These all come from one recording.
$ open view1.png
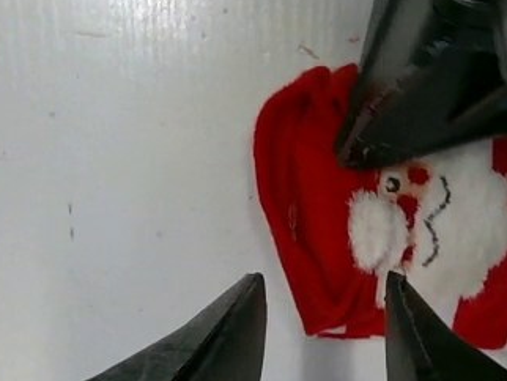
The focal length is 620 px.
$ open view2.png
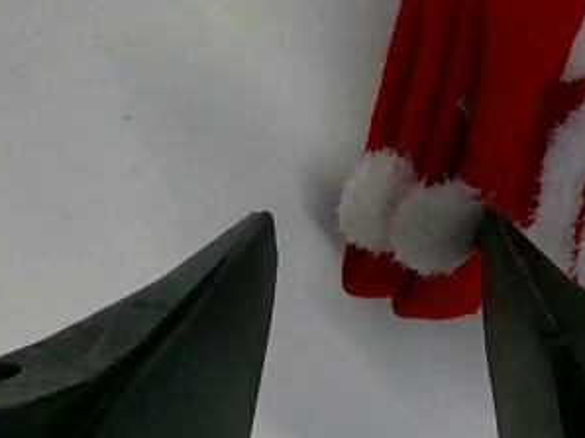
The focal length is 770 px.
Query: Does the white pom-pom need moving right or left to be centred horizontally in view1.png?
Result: left
